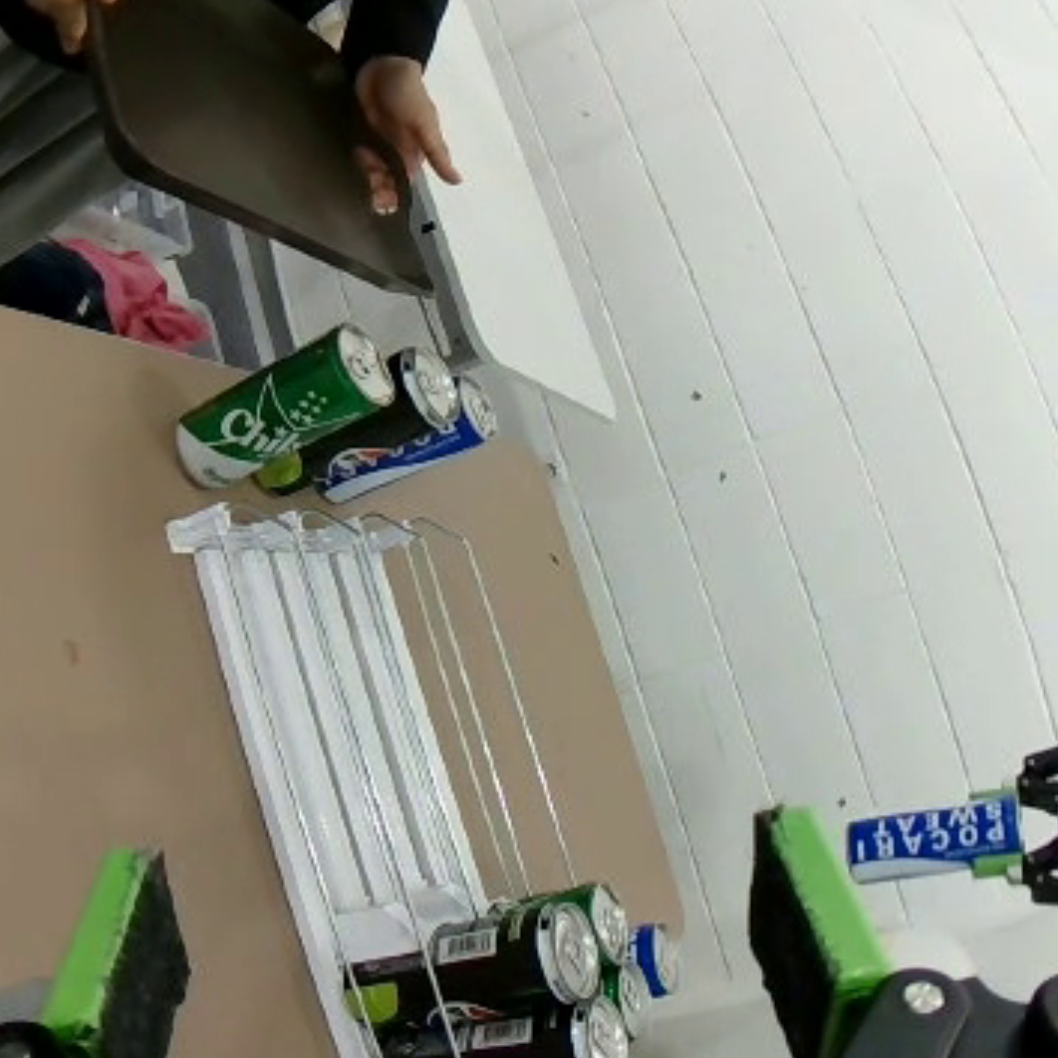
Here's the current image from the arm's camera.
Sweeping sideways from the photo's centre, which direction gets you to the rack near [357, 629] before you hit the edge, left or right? Left
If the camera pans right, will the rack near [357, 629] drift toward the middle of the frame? No
